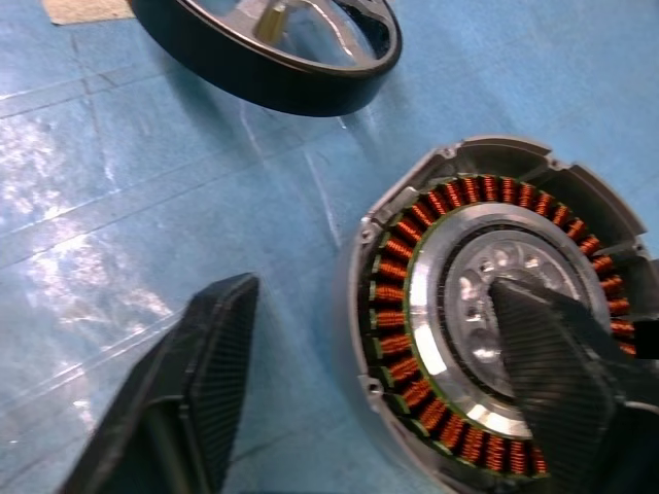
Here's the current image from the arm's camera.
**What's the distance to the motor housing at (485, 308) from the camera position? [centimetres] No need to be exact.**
10 cm

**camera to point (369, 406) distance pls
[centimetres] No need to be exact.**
9 cm

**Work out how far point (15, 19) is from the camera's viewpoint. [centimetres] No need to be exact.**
12 cm

